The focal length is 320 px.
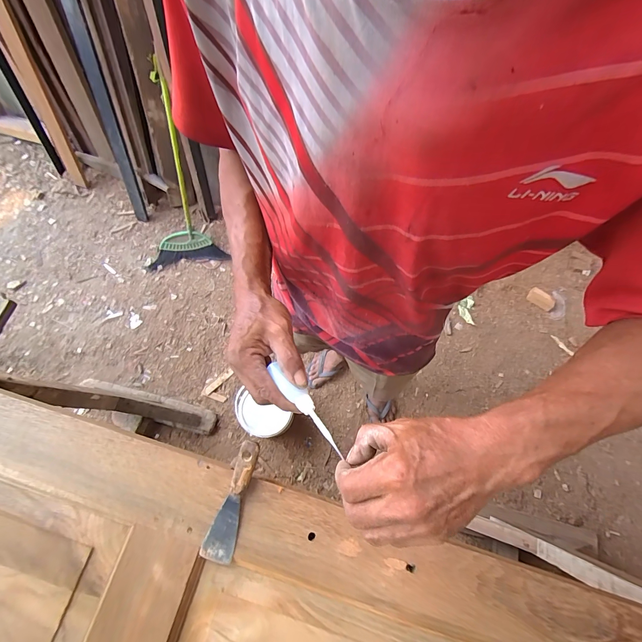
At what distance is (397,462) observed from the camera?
237 mm

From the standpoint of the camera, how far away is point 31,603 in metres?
0.43

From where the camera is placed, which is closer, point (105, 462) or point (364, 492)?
point (364, 492)

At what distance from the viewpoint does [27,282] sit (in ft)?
4.90

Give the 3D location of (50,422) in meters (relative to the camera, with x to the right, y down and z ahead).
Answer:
(-0.425, 0.160, 0.498)

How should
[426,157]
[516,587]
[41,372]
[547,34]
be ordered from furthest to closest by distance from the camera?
[41,372] > [516,587] > [426,157] > [547,34]

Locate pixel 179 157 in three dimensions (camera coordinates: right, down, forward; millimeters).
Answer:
(-573, -663, 1281)

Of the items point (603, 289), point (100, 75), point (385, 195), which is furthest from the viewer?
point (100, 75)

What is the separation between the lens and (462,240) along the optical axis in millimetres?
252

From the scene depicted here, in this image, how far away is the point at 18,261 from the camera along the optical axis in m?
1.55

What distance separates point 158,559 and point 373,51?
0.61 meters

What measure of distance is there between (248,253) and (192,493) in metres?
0.37

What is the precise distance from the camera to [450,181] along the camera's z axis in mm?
199

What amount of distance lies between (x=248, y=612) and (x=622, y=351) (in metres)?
0.55

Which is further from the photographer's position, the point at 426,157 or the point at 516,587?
the point at 516,587

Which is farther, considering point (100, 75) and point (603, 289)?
point (100, 75)

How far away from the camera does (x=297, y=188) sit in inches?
10.76

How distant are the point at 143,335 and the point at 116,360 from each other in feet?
0.47

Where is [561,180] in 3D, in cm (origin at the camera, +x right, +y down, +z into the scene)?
(15.3, -9.0, 20.2)

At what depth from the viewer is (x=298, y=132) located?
9.07 inches

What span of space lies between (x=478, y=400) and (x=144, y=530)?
4.002ft

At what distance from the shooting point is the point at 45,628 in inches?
16.90

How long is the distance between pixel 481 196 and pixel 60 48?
6.324 feet
